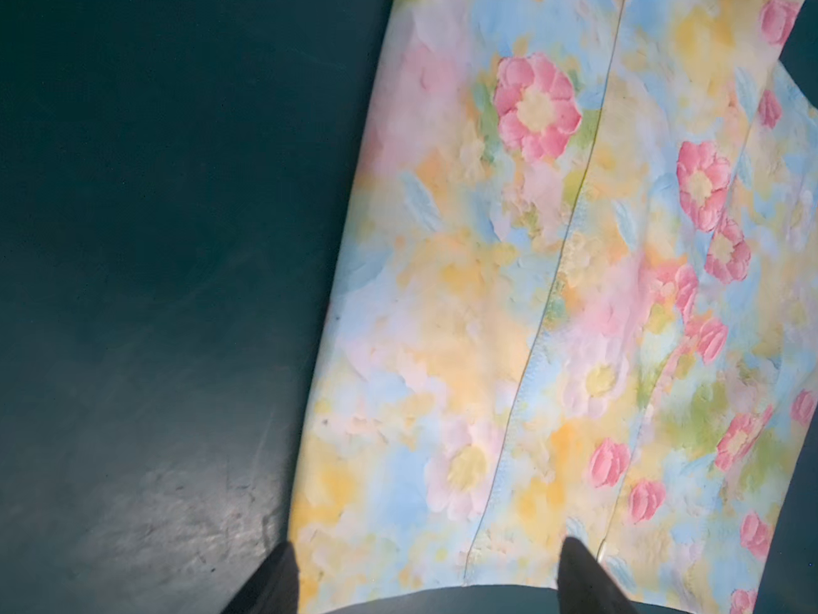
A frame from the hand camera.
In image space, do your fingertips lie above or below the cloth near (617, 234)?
below
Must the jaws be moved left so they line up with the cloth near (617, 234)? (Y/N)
N
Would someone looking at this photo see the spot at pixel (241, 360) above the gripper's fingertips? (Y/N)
Y
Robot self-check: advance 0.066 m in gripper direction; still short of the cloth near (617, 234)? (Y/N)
Y
